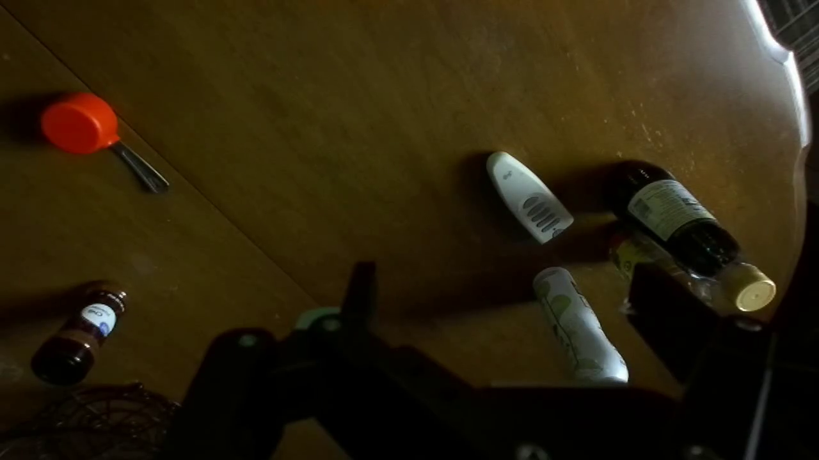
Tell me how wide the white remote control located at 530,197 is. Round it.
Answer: Around 5 cm.
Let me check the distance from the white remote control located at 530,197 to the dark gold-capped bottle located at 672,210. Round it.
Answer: Around 14 cm.
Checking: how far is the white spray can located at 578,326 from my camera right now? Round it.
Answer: Around 52 cm.
